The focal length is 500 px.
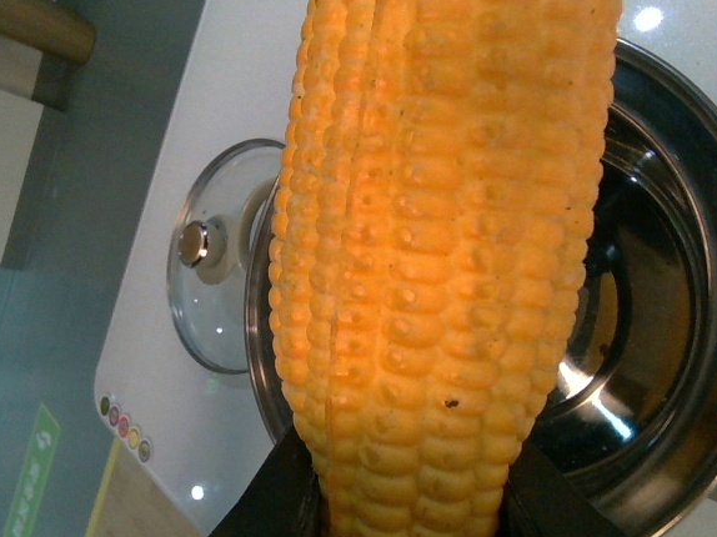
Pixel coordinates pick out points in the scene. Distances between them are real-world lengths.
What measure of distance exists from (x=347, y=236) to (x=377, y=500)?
36mm

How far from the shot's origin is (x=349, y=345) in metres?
0.068

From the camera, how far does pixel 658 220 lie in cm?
24.0

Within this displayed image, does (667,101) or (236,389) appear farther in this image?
(236,389)

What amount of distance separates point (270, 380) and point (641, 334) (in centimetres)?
20.3

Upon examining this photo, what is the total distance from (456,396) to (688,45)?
323mm

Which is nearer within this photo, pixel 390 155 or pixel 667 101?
pixel 390 155

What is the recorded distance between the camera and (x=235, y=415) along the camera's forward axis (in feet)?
1.533

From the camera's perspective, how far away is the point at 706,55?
0.285 m

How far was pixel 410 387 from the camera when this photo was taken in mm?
66

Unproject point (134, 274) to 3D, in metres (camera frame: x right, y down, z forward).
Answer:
(-0.281, 0.007, 0.619)

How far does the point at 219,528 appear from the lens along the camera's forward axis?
0.061 meters

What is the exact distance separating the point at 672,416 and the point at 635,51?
13.5cm

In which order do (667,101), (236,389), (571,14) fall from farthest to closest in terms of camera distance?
1. (236,389)
2. (667,101)
3. (571,14)

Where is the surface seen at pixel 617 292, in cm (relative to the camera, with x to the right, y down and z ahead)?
(14.3, 1.4, 27.4)

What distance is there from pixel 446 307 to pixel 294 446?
0.032 meters

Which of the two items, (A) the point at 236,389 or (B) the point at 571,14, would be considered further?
(A) the point at 236,389

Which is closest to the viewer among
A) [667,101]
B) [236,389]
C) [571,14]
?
[571,14]

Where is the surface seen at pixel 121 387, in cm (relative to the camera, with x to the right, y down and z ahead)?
(-29.1, 14.7, 60.2)

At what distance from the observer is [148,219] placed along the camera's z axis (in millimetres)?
617

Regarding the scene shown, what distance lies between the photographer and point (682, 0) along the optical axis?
0.298 metres

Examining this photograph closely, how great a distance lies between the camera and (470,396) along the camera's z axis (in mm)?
65

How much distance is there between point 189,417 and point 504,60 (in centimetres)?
52.5
